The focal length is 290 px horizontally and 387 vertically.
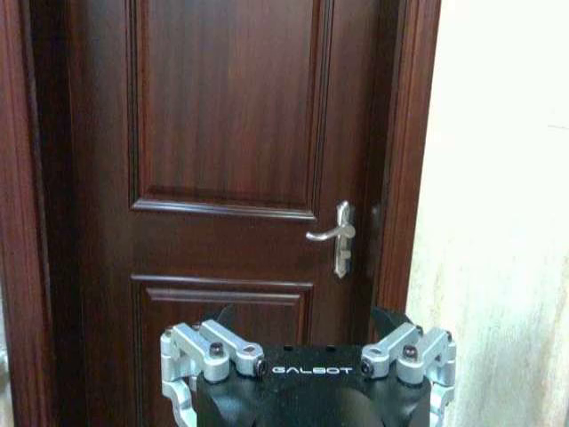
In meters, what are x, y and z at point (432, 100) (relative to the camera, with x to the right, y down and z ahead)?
(0.302, -0.185, 0.608)

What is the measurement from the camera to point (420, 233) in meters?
0.644

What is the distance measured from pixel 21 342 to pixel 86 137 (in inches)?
13.22

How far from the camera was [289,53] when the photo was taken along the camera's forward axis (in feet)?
2.153

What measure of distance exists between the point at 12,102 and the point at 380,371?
0.692m

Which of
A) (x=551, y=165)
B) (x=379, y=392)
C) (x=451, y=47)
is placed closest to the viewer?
(x=379, y=392)

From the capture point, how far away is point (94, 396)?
71.6cm

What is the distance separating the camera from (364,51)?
0.664 m

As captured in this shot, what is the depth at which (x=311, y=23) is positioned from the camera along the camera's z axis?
652mm

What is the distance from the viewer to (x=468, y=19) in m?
0.593

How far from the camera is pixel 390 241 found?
0.625 metres

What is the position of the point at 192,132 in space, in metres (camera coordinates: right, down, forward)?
(-0.221, -0.146, 0.662)

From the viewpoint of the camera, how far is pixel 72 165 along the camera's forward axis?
62.3 centimetres

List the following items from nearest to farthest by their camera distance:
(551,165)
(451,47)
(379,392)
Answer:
(379,392)
(451,47)
(551,165)

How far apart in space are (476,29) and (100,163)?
0.838 m

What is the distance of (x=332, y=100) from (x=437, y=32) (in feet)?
0.761

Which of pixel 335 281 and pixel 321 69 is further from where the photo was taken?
pixel 335 281

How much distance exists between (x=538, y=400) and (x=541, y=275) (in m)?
0.255

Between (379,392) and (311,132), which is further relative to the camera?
(311,132)

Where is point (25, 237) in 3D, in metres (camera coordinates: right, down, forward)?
(-0.502, 0.029, 0.548)

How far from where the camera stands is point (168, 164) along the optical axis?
0.666m

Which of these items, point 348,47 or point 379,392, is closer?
point 379,392

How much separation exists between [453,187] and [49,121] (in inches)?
32.89
